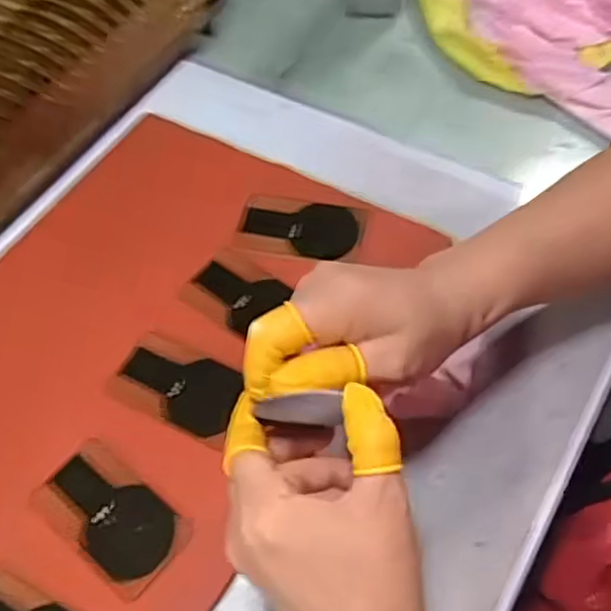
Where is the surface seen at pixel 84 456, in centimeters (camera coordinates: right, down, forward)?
(-12.6, 8.7, 38.3)

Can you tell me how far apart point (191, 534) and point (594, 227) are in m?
0.26

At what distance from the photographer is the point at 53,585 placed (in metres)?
0.34

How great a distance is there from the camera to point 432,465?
1.233ft

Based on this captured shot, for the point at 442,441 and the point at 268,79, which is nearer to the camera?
the point at 442,441

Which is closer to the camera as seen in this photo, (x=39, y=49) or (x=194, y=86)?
(x=39, y=49)

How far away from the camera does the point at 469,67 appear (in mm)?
560

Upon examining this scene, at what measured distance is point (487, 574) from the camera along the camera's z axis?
346 mm

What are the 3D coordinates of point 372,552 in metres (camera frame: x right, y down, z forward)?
(0.025, 0.092, 0.249)

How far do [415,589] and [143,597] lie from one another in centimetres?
15.7

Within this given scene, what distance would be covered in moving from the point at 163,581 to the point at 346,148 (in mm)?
331

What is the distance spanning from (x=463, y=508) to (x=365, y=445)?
0.442 feet

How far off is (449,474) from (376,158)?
0.816ft

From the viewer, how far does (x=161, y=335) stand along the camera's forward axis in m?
0.42

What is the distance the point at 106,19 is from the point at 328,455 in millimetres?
358

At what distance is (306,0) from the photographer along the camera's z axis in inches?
26.16

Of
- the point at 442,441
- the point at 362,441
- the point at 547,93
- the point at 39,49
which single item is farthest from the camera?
the point at 547,93

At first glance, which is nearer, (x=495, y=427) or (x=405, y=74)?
(x=495, y=427)

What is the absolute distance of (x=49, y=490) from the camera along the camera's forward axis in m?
0.37

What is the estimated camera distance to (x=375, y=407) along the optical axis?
0.27m

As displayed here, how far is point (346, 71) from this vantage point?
559 mm

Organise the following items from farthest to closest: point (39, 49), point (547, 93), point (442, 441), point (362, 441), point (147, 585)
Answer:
point (547, 93) → point (39, 49) → point (442, 441) → point (147, 585) → point (362, 441)

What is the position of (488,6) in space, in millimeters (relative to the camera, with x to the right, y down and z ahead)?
(145, -237, 550)
